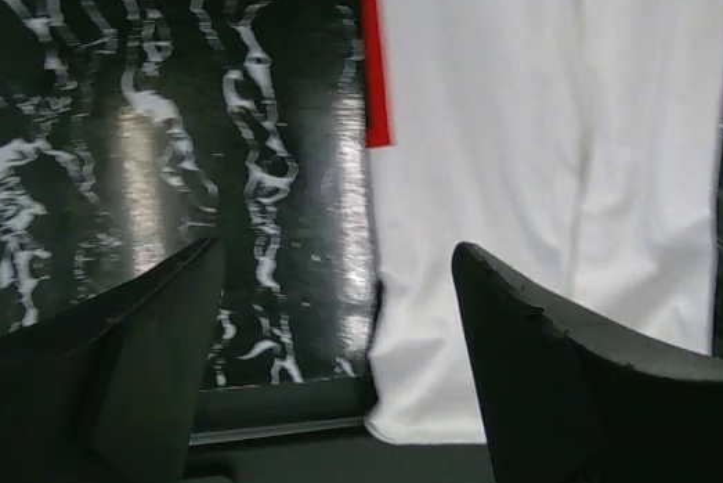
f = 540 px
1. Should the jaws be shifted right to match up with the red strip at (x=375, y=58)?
Yes
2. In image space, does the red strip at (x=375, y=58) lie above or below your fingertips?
The red strip at (x=375, y=58) appears above the fingertips in the image.
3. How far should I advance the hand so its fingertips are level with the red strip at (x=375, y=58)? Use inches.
The approach depth from the fingertips to the red strip at (x=375, y=58) is about 6.9 inches.
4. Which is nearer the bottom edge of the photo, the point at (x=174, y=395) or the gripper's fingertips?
The point at (x=174, y=395) is nearer the bottom of the photo than the gripper's fingertips.
